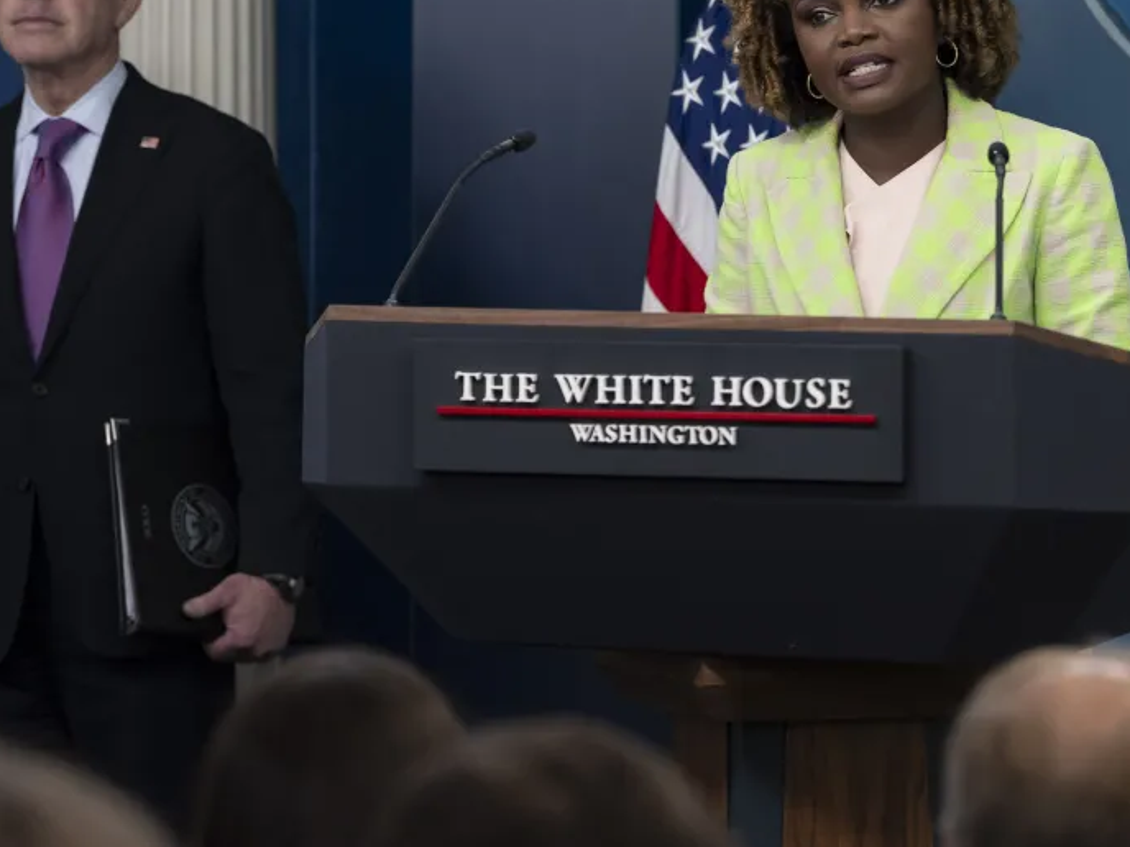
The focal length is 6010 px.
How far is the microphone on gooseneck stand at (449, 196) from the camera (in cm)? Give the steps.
Edges: (530, 130), (384, 303)
True size ≈ 22.0 cm
Size in pixels = sqrt((530 - 384)^2 + (303 - 130)^2) = 226 px
Depth = focal length * true size / size in pixels = 6010 * 22.0 / 226 = 585.0 cm
